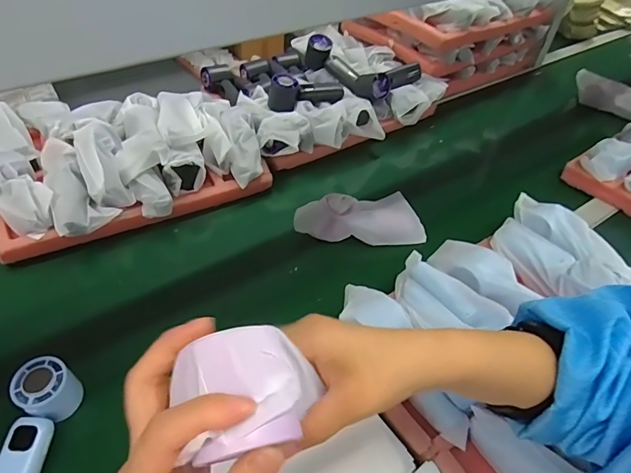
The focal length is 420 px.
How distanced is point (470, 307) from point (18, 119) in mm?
828

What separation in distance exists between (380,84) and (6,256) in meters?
0.722

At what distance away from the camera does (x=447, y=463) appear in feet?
1.374

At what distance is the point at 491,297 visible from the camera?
1.745 ft

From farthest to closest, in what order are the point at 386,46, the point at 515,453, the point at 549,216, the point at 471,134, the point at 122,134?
the point at 471,134 → the point at 386,46 → the point at 122,134 → the point at 549,216 → the point at 515,453

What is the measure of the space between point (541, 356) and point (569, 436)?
0.195 ft

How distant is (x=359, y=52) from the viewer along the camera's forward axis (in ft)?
3.273

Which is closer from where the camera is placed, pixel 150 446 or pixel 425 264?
pixel 150 446

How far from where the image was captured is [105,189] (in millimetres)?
622

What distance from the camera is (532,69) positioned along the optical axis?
3.932 feet

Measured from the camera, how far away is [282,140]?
0.744m

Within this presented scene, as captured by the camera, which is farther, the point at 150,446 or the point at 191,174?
the point at 191,174

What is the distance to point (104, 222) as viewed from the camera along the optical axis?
626 millimetres

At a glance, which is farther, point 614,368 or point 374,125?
point 374,125

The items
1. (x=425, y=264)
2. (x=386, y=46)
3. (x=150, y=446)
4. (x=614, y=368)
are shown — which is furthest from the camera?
(x=386, y=46)

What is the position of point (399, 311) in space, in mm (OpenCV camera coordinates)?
(97, 87, 497)

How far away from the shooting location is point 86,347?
0.625 meters

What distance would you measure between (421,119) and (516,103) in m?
0.493

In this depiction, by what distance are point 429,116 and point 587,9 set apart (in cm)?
77.1

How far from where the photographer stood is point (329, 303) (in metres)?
0.582

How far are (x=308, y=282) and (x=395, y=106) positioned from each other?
18.24 inches

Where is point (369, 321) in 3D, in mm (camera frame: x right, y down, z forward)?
(61, 96, 487)

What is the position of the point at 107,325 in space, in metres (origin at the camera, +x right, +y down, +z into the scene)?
(-0.309, 0.133, 0.617)
